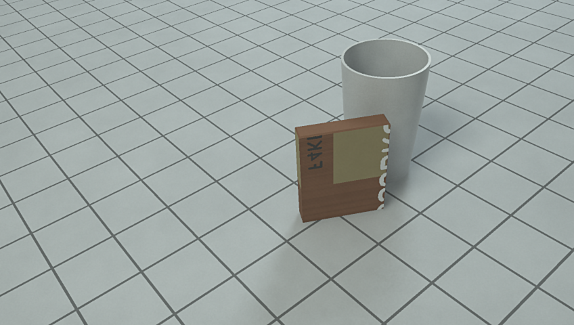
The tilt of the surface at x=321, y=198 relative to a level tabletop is 90°.
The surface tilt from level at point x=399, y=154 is 86°.
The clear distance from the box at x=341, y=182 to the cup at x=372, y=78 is 0.010 metres.
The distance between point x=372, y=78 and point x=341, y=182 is 0.061 metres.
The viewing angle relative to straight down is 52°.
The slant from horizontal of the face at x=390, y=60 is 87°.
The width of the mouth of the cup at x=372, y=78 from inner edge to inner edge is 0.049 metres.
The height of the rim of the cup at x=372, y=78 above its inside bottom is 0.071 metres.
